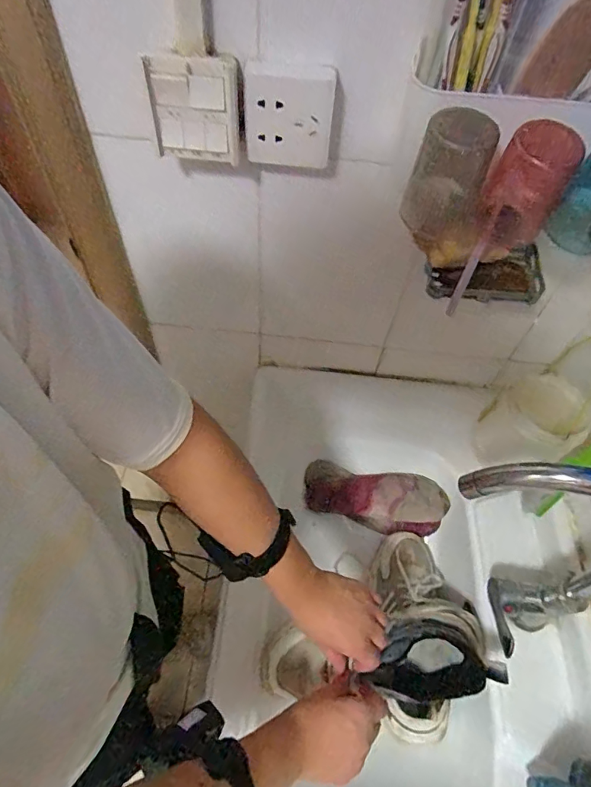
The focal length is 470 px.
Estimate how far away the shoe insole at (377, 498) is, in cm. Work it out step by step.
Opposite edges: (303, 489), (447, 511)
True size: about 25.0 cm
Apparent size = sqrt((447 - 303)^2 + (511 - 489)^2) = 146 px
Distance = focal length * true size / apparent size = 470 * 25.0 / 146 = 80.5 cm
